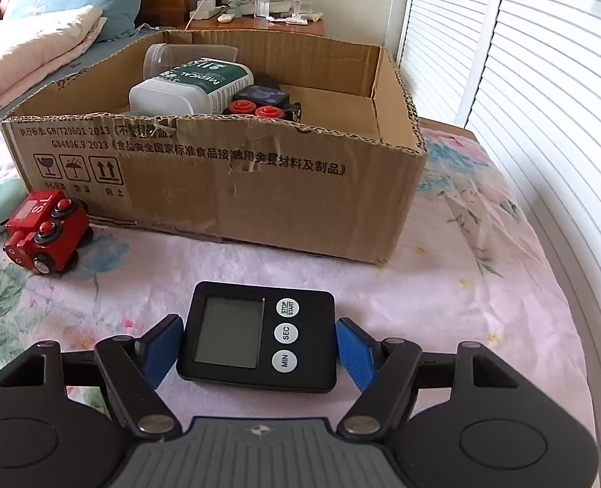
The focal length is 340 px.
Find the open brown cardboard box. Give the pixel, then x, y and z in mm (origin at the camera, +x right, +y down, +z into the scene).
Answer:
(225,184), at (-36, -29, 167)

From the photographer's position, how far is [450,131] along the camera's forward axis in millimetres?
353

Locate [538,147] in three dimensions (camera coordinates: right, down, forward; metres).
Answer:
(0.355, -0.138, 0.410)

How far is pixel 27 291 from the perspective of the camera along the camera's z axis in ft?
0.503

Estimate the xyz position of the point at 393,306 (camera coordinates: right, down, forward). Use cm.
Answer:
(5.0, 3.3, 17.8)

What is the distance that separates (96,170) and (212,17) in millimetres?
1169

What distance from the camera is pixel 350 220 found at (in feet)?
0.566

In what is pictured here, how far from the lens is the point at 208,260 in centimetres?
18.8

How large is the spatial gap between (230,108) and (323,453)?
0.736 ft

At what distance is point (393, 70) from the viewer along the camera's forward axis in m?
0.243

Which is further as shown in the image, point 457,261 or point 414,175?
point 457,261

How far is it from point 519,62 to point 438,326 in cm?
52.2

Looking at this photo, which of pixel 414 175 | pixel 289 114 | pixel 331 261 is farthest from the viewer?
pixel 289 114

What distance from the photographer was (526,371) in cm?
15.3

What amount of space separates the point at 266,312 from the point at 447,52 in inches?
36.89

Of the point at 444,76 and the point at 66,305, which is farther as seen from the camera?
the point at 444,76

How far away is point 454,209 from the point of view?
0.798ft

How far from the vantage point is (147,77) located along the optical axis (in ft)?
0.918
